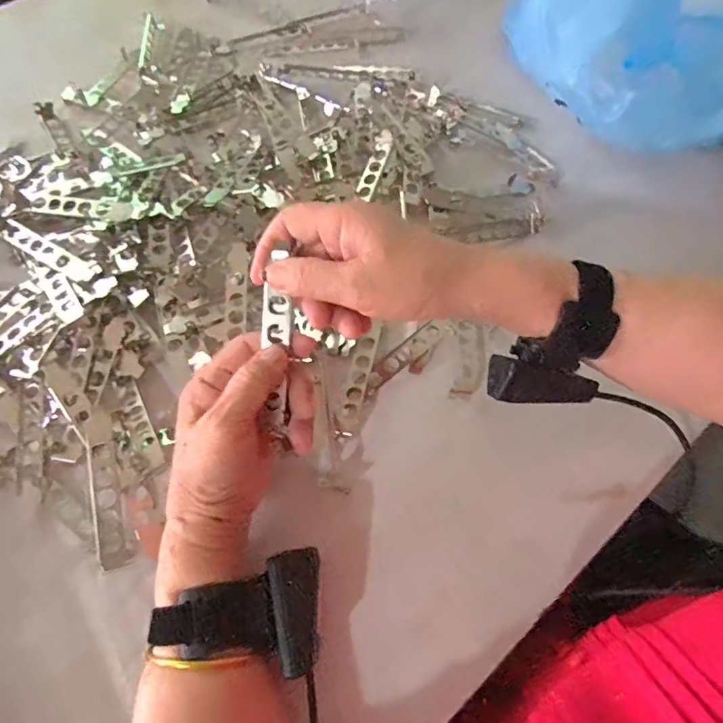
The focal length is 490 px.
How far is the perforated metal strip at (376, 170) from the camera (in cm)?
48.5
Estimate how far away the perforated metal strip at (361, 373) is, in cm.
40.7
